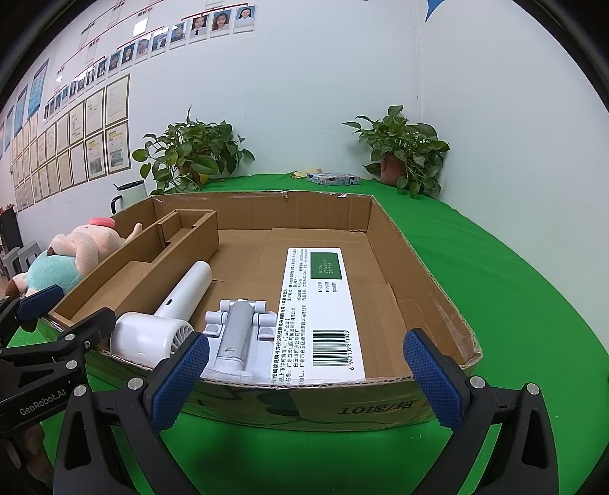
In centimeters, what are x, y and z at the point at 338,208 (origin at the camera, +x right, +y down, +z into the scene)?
(6.3, -11.0, 46.0)

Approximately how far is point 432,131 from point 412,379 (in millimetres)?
1215

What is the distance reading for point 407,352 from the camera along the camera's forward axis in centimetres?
10.1

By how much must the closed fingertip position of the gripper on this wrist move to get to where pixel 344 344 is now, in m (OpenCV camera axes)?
(0.035, 0.041, 0.087)

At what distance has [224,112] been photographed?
1095 millimetres

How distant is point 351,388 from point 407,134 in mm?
1138

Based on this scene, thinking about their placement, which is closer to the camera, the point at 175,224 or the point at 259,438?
the point at 259,438

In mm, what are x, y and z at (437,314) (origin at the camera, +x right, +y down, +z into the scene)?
(118, 46, 186)

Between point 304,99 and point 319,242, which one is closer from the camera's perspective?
point 319,242

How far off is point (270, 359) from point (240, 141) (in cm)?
130.7

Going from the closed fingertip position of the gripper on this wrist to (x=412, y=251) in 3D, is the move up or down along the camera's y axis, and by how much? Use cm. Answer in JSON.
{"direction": "up", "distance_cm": 5.0}

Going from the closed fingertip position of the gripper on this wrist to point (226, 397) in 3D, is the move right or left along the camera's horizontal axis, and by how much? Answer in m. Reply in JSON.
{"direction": "left", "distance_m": 0.049}

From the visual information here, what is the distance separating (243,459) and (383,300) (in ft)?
0.798

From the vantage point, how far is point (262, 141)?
3.902 feet

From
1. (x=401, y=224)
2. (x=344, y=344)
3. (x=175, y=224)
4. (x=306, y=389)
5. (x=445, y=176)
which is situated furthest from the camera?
(x=445, y=176)

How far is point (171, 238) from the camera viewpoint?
14.02 inches

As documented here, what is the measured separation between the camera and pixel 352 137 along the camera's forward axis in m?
1.164

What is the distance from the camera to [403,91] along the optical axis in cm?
99.6

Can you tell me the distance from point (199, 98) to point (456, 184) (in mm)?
1460

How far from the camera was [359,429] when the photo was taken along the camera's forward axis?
0.146 m

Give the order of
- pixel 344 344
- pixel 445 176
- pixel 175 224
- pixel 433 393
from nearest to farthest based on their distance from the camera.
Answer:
pixel 433 393, pixel 344 344, pixel 175 224, pixel 445 176

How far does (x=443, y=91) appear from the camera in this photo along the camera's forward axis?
2.470 feet

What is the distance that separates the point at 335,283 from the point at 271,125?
3.863 feet

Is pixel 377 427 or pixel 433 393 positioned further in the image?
pixel 377 427

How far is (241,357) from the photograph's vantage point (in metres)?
0.186

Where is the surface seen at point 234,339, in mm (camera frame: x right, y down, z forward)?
(-67, 70, 201)

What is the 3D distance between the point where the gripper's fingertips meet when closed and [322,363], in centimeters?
8.4
